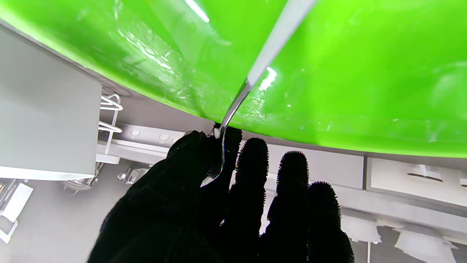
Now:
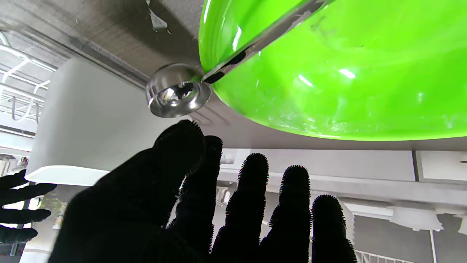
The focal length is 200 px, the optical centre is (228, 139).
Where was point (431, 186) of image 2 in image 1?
[376, 196]
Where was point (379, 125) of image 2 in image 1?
[332, 125]
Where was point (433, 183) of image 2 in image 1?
[378, 193]
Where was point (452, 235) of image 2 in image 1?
[388, 249]
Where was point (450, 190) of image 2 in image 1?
[394, 202]
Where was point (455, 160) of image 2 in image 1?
[403, 171]
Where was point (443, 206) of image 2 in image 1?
[384, 218]
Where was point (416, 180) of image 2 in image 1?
[363, 188]
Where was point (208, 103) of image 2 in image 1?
hidden
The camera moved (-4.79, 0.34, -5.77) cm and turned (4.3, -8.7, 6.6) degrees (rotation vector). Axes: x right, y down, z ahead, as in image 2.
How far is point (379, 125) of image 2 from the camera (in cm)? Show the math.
In image 1: (332, 125)
Lens distortion: small
Without the rotation = (332, 125) rotated by (-4.3, 8.7, -6.6) degrees = (372, 125)
Parallax in x = 372 - 379 = -7 px, too small to triangulate
Depth by eye ≈ 14.8 cm
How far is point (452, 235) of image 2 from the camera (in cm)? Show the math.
In image 1: (388, 249)
Lens distortion: too large to triangulate
Depth by eye ≈ 28.4 cm
